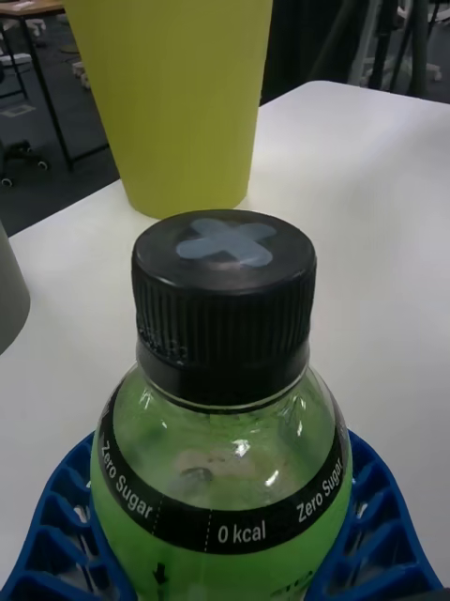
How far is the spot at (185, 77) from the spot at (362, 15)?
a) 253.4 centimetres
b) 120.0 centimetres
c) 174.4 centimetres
c) 174.4 centimetres
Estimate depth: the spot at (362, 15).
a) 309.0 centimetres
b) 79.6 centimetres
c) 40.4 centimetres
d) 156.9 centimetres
d) 156.9 centimetres
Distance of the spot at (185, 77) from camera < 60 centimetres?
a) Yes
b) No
a) Yes
